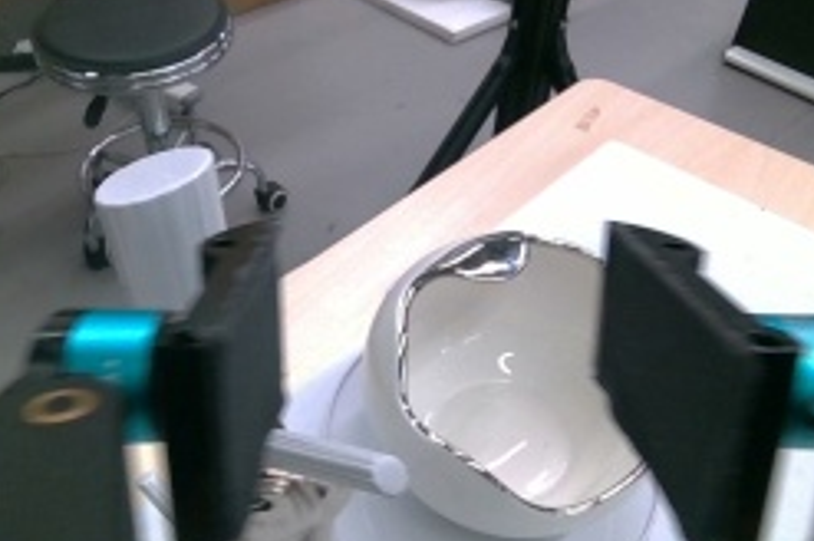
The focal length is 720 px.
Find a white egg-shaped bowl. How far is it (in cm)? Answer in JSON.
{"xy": [486, 404], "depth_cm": 35.0}
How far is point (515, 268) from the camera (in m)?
0.30
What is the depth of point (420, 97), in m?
1.86
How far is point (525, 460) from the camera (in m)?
0.34
